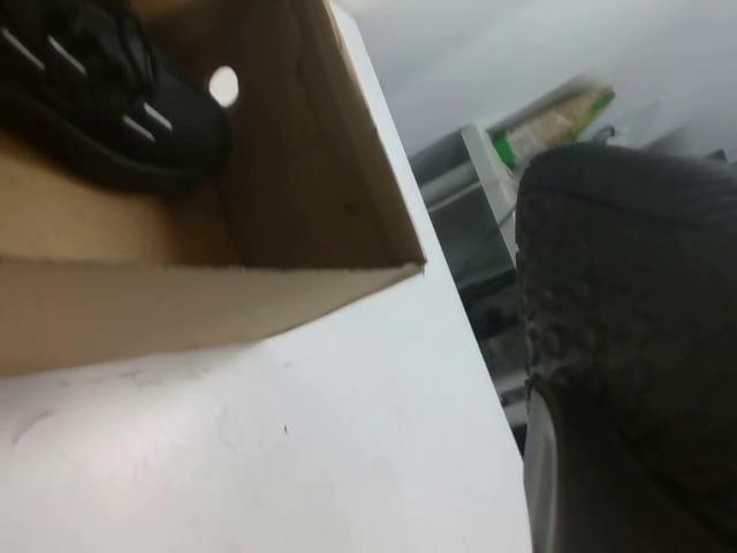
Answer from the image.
Depth check: which is nearer the camera, the point at (663, 25) or the point at (50, 154)? the point at (50, 154)
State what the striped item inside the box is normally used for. It is a shoe, worn to cover and protect a foot.
Which is the more distant of the point at (129, 298) and the spot @ (104, 104)? the spot @ (104, 104)
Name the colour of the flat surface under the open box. White, with some dark marks
What's the range from the camera to the point at (570, 530)? A rough figure will do. 3 inches
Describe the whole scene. An open cardboard box holding a dark shoe with pale stripes sits on a scuffed white surface. A large dark object with a bumpy texture fills the right side of the view. Behind it is a blurry background with shelving and a green and tan package.
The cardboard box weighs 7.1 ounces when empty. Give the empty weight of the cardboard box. The cardboard box weighs 7.1 ounces when empty.
